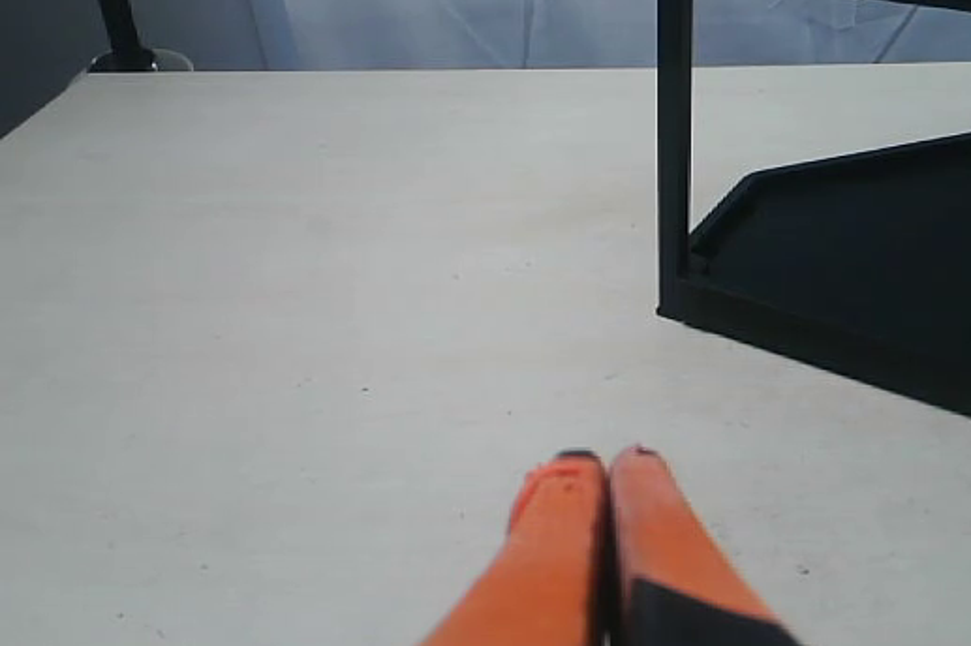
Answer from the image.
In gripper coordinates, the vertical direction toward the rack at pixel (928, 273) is down.
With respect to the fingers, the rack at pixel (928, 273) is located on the right.
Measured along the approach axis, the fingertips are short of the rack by 0.308 m.
